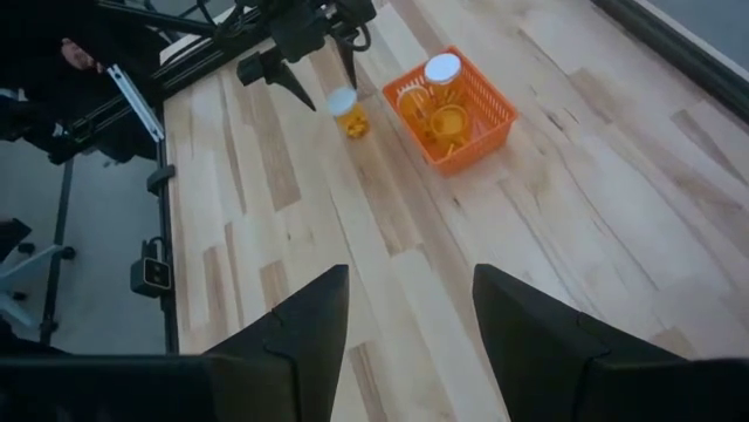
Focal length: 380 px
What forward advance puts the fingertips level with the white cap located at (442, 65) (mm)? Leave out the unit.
412
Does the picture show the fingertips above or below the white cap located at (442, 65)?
below
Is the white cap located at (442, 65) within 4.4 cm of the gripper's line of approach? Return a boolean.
false
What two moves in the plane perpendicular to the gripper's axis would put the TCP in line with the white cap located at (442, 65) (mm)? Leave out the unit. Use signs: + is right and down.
(72, -63)
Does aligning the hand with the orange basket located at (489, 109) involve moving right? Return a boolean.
true
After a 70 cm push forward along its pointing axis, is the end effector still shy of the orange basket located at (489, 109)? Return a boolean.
false
